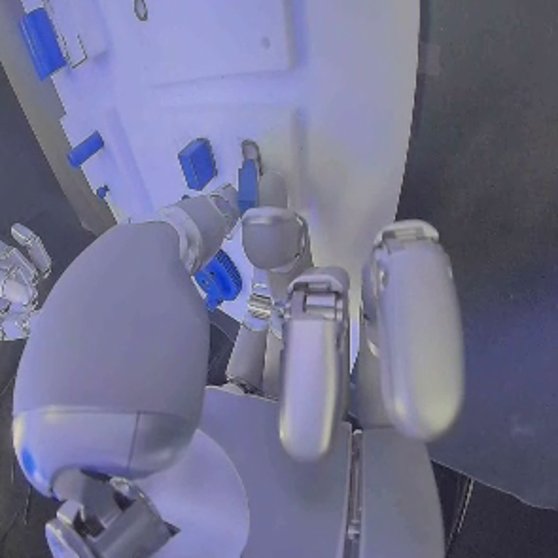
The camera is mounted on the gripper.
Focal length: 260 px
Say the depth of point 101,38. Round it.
5 in
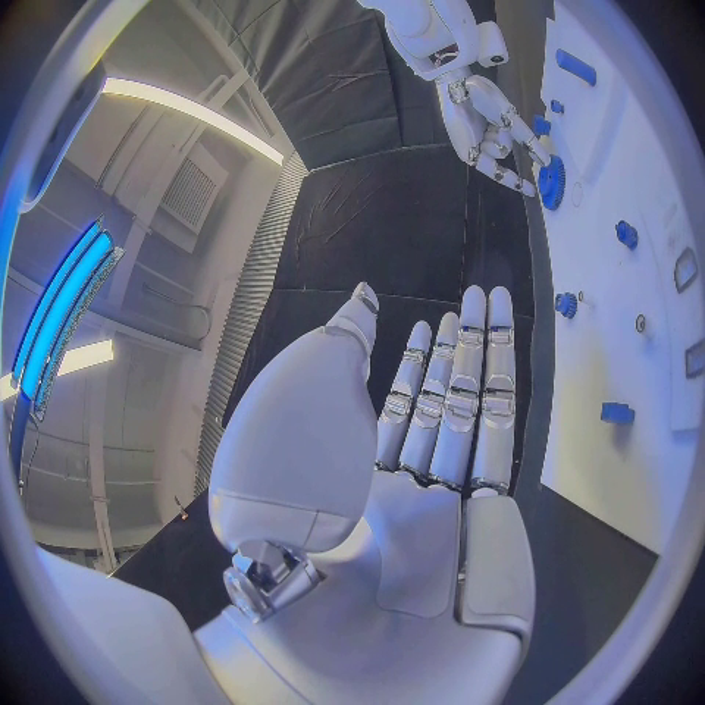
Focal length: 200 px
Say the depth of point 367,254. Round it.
32 in
